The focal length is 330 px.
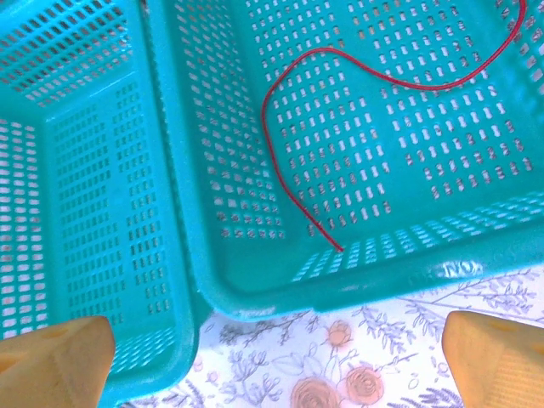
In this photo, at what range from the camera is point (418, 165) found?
0.26 meters

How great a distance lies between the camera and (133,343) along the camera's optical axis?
0.913ft

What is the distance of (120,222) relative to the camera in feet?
1.13

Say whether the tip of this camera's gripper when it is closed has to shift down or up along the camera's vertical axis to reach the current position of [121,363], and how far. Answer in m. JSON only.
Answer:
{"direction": "down", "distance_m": 0.073}

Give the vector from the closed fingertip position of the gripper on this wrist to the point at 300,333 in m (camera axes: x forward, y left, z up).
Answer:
(0.173, -0.020, -0.069)

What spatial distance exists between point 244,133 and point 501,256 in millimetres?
197

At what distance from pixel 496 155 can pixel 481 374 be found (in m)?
0.21

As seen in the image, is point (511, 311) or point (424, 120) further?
point (424, 120)

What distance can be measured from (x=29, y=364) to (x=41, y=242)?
360 mm

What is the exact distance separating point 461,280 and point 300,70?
230 millimetres

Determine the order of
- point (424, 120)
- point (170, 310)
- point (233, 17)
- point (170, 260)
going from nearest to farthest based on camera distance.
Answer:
point (170, 260), point (424, 120), point (170, 310), point (233, 17)

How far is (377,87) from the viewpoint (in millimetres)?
276

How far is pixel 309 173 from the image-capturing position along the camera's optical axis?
284mm

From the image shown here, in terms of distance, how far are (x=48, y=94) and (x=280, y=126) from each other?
289mm

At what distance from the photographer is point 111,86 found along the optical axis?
381mm

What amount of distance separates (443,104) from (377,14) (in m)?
0.10

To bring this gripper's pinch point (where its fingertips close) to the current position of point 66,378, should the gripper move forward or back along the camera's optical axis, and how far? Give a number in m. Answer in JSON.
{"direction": "back", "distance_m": 0.019}

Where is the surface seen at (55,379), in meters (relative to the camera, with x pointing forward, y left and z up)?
(0.070, 0.047, -0.038)

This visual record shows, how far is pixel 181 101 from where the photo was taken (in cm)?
21.5

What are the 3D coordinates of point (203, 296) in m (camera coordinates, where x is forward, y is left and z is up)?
(0.184, 0.039, -0.051)

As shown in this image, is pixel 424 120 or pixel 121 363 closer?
pixel 121 363

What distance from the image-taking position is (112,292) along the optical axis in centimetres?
33.2

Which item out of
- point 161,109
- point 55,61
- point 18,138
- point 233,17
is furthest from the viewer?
point 18,138

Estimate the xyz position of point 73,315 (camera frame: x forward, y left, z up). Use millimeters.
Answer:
(345, 211, -118)

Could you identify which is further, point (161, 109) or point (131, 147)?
point (131, 147)

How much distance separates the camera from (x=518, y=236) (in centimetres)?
13.9

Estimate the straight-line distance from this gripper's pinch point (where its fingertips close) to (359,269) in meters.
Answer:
0.08
